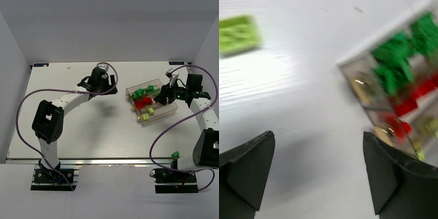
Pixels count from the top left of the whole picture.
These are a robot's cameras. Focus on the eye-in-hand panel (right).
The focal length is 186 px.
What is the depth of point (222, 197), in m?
0.075
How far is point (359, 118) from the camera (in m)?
0.291
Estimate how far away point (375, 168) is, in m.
0.112
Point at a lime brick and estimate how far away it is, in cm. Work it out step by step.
Position in the image: (234, 34)
Edge pixels: (229, 18), (238, 54)
Apparent size = sqrt((238 - 229)**2 + (54 - 18)**2) = 37 px
Real size ~ 3.9 cm
Depth = focal length * real size / apparent size = 186 * 3.9 / 37 = 19.6 cm
